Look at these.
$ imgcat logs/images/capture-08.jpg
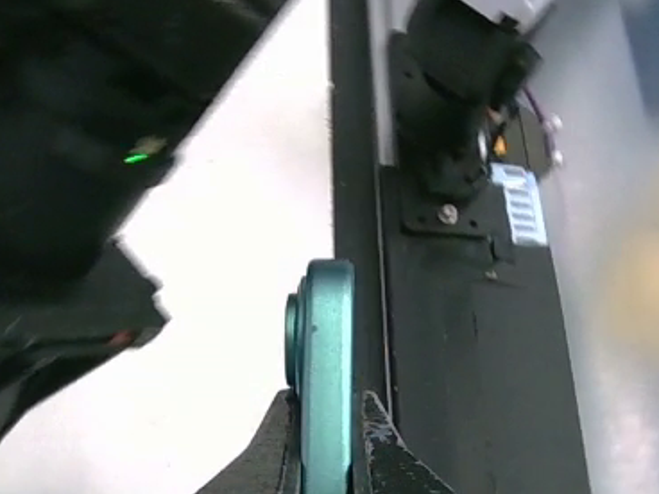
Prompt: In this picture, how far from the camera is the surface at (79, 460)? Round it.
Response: roughly 40 centimeters

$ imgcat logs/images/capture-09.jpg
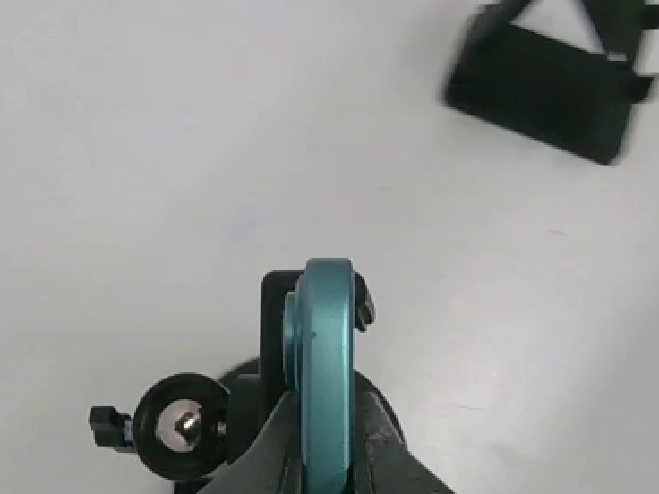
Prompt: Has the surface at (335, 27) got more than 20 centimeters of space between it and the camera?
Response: yes

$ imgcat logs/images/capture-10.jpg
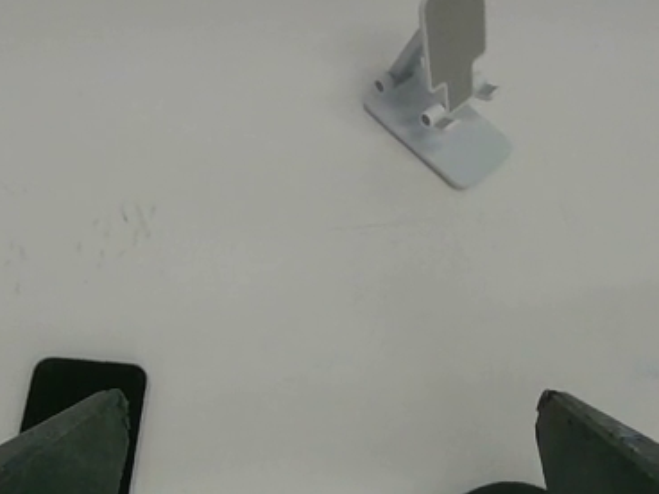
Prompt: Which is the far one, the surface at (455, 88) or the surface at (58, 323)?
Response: the surface at (455, 88)

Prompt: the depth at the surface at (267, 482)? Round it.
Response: roughly 41 centimeters

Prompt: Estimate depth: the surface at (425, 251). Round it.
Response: roughly 51 centimeters

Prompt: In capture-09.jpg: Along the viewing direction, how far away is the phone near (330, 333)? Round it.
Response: roughly 11 centimeters

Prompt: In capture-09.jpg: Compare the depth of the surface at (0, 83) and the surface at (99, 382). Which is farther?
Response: the surface at (0, 83)

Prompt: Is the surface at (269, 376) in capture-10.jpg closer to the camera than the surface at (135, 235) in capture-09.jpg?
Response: no

